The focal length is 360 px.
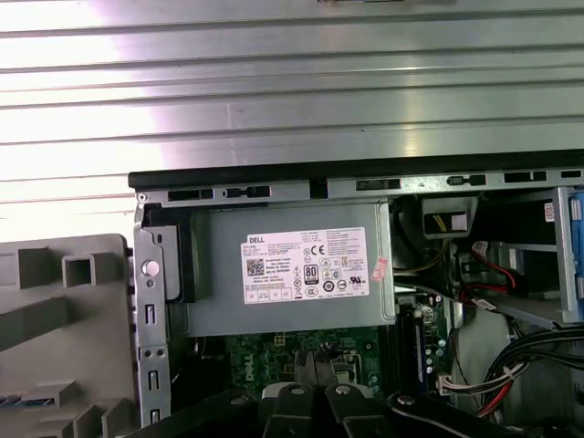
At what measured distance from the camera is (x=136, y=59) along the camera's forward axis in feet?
1.254

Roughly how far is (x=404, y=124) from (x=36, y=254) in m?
0.398

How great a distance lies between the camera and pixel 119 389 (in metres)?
0.366

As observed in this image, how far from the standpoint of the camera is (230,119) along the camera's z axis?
38.2 cm

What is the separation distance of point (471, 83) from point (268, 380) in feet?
1.239

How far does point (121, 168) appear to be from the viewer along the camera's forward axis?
0.379 metres

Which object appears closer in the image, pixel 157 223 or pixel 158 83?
pixel 157 223

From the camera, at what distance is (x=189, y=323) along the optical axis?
22.1 centimetres

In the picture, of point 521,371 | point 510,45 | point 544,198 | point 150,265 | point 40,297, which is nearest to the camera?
point 150,265

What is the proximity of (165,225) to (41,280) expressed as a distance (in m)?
0.233

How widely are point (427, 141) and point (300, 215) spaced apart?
0.756 ft

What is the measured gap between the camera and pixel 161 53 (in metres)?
0.383

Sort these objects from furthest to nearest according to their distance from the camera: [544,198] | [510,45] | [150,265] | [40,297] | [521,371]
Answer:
[510,45] → [40,297] → [521,371] → [544,198] → [150,265]

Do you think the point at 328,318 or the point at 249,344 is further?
the point at 249,344

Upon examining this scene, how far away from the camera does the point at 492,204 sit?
0.999ft

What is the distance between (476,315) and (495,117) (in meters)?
0.215

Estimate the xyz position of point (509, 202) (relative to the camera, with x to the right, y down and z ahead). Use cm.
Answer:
(17.1, -1.7, 28.1)

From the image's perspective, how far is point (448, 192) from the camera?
22.1 cm

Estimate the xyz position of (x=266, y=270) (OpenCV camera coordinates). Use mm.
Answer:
(-15, 29, 224)

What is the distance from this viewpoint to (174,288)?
0.691 ft

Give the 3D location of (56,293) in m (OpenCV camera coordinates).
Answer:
(-0.240, 0.071, 0.367)

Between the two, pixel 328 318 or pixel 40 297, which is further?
pixel 40 297

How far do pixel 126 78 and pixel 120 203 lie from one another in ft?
0.438
